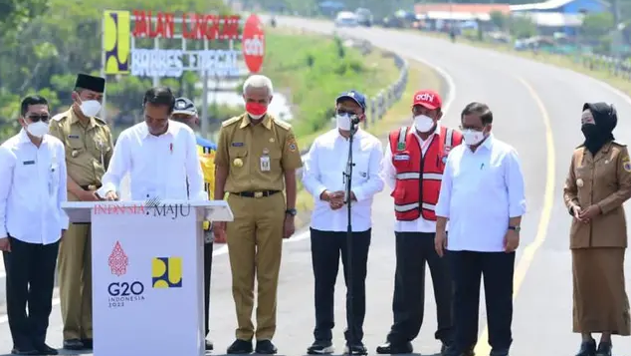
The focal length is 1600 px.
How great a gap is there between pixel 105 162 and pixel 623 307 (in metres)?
4.38

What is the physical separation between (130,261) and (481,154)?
289 cm

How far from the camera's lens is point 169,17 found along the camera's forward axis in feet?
226

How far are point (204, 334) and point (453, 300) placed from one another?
2047 mm

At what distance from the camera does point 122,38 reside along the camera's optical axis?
6917 cm

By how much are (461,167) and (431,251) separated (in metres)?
0.85

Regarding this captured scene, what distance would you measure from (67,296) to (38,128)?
137 centimetres

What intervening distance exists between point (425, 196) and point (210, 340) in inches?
89.7

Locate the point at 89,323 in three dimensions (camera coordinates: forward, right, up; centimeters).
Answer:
(1288, -181, -116)

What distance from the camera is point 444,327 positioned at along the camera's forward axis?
12571mm

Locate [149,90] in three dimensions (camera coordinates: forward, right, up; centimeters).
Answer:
(1195, -123, 65)

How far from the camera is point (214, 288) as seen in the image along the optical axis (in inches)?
693

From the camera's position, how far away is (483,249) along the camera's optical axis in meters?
12.0

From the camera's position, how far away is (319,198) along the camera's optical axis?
1256 centimetres

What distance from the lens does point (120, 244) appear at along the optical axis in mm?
10753

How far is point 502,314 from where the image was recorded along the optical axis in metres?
12.1

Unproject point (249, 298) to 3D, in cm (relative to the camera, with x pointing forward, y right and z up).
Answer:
(1252, -52, -94)

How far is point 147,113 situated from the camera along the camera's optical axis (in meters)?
11.9
